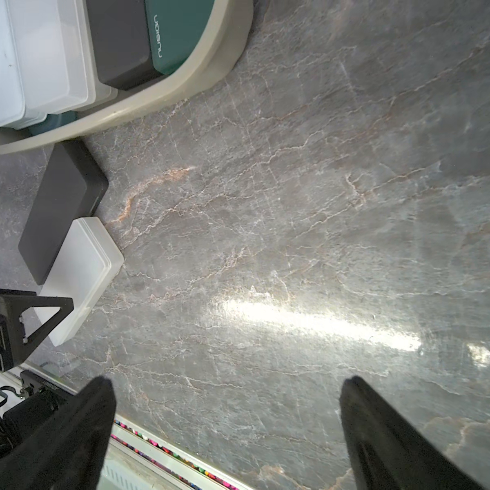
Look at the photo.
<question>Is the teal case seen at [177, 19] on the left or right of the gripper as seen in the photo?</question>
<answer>left</answer>
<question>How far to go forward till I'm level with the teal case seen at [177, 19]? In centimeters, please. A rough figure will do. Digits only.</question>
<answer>17</answer>
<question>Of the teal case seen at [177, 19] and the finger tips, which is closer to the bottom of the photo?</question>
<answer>the finger tips</answer>
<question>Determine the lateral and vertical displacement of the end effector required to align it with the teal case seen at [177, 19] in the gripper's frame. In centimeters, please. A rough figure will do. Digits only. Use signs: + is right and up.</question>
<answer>-3, 13</answer>
